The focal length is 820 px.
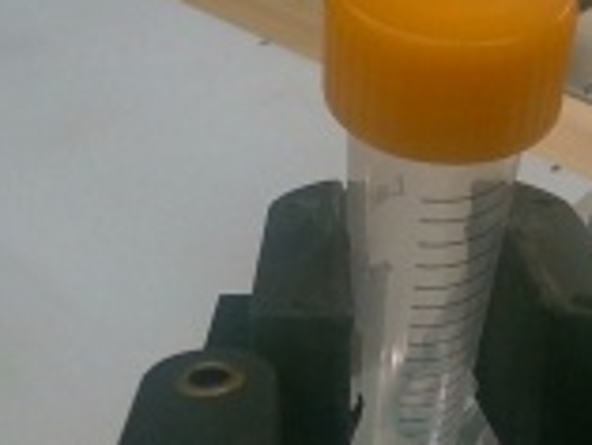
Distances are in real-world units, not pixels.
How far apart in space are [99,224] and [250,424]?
31.6 cm

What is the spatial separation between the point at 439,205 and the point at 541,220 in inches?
0.80

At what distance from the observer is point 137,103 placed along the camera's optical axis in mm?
451

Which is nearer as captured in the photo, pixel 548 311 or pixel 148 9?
pixel 548 311

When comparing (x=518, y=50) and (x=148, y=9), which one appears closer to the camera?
(x=518, y=50)

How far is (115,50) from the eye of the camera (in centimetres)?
49.6

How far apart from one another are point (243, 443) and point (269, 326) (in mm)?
14

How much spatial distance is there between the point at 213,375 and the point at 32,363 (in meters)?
0.252

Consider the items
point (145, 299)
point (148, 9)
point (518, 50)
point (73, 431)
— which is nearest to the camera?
point (518, 50)

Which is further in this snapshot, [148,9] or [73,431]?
[148,9]

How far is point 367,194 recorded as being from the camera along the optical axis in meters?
0.076

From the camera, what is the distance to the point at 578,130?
1.514ft

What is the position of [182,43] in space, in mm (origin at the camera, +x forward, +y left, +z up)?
(505, 67, 107)

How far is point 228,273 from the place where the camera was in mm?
344

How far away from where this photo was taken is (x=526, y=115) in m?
0.067

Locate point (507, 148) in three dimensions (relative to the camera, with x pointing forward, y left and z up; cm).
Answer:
(6.9, -1.8, 0.6)

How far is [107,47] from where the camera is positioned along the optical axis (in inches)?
19.76

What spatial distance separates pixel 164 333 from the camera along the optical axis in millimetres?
318

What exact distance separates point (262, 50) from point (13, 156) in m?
0.161

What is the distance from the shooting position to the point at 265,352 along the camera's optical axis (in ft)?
0.246

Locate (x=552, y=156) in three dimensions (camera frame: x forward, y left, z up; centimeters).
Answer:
(43.8, -13.9, 3.6)

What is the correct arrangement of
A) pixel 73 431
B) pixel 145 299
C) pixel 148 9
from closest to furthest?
1. pixel 73 431
2. pixel 145 299
3. pixel 148 9
